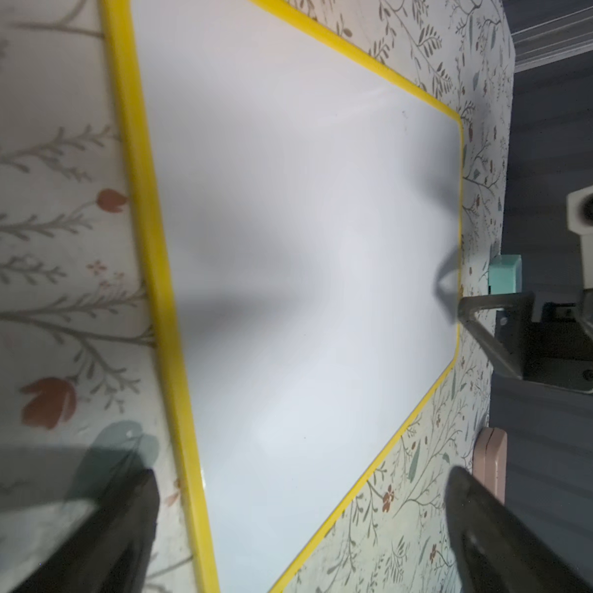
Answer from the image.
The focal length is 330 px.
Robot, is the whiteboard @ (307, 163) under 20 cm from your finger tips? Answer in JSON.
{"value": true}

